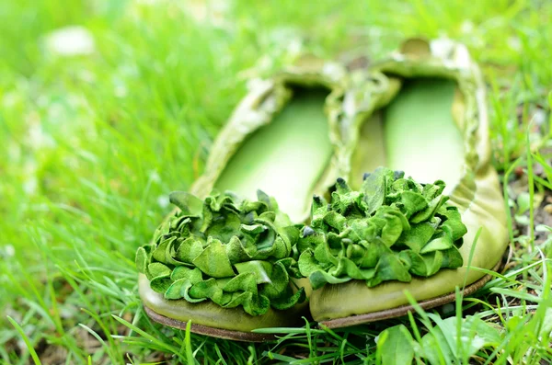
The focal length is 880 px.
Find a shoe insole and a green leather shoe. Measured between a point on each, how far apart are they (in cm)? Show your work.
Shoe insole: at (284, 155), depth ≈ 50.5 cm
Green leather shoe: at (426, 150), depth ≈ 48.1 cm
Offset across the image ≈ 7.7 cm
Depth offset = 50.5 - 48.1 = 2.4 cm
Total distance = √(offset across the image² + depth offset²) = √(7.7² + 2.4²) = 8.1 cm
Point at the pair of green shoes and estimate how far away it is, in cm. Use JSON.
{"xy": [351, 205], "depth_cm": 38.6}
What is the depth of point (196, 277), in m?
0.39
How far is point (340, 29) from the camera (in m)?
0.70
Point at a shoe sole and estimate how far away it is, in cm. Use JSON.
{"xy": [407, 308], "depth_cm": 36.3}
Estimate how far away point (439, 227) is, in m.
0.38
